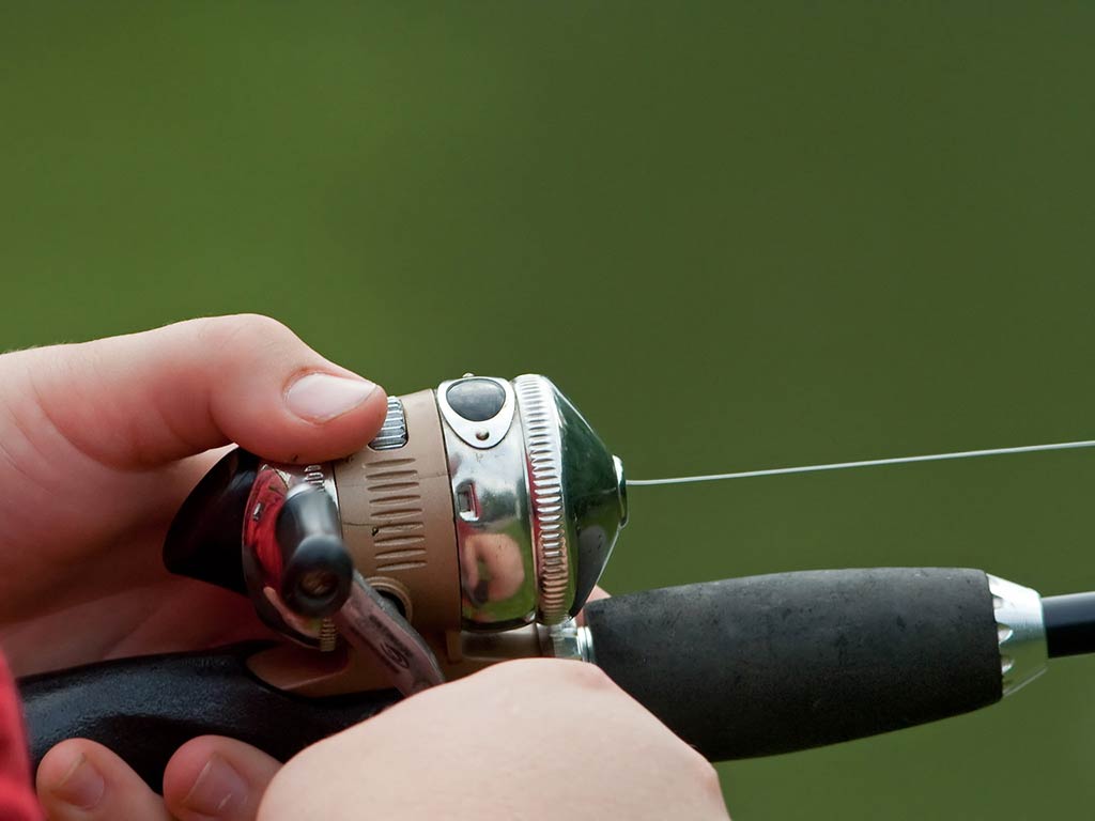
> Need depth of the black foam rod grip near (803,653) from the camera. Round it.
53 centimetres.
> the depth at the spincast fishing reel near (417,539)? Round it.
51 centimetres.
> I'd like the distance from the camera to the spot at pixel (764,660). Round it.
53 centimetres.
